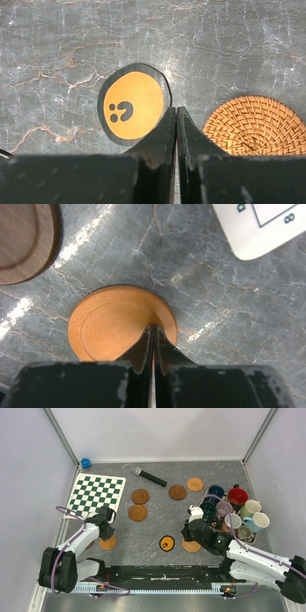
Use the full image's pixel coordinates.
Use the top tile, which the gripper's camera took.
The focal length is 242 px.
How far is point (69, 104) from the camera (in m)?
0.282
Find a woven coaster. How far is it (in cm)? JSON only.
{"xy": [258, 125], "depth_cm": 22.1}
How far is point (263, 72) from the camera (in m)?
0.226
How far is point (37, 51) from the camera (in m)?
0.295
